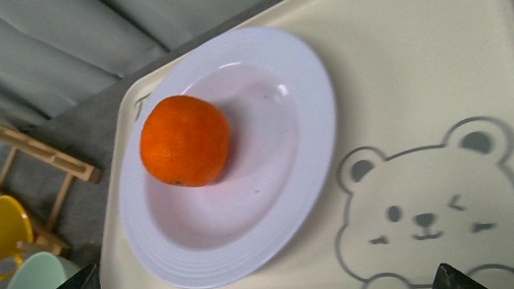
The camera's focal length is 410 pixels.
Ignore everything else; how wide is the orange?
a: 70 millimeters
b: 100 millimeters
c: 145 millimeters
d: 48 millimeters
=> a
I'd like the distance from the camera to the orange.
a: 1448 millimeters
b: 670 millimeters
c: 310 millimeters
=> c
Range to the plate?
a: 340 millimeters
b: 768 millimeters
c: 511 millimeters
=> a
